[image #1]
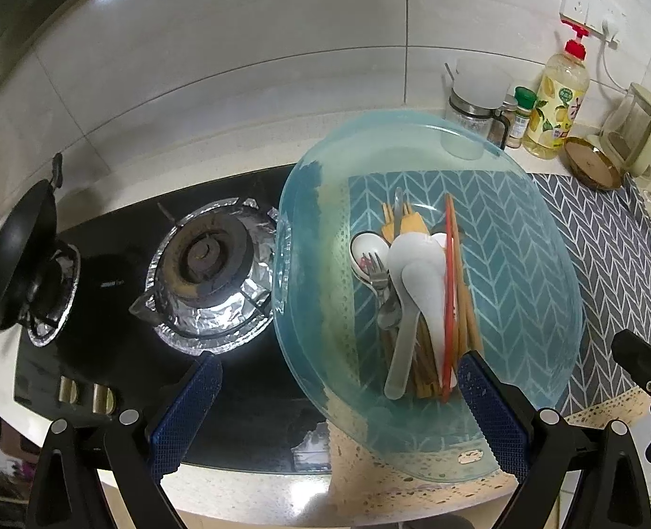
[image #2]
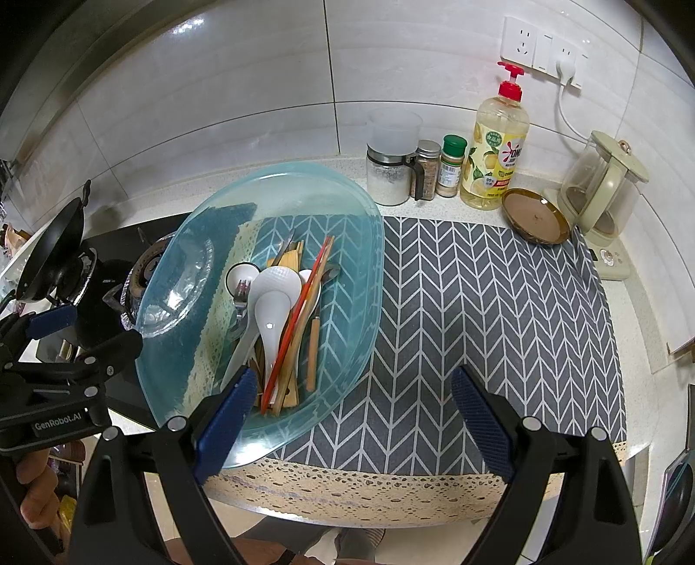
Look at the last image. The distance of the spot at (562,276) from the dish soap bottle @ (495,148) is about 23.3 cm.
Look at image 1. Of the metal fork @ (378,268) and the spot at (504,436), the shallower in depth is the spot at (504,436).
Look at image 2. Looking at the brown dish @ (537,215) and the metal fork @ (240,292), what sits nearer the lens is the metal fork.
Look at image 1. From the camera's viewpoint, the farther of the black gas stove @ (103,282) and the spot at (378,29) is the black gas stove @ (103,282).
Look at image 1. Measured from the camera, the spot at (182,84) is 35.9 cm away.
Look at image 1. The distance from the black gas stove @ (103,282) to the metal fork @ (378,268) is 44.0 cm.
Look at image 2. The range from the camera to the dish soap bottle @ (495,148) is 31.5 cm.
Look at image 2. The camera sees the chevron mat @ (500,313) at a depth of 32.1 cm.
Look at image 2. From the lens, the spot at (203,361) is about 29.6 cm away.
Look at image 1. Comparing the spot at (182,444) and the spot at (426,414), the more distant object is the spot at (426,414).
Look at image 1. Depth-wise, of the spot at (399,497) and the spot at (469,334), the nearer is the spot at (399,497).
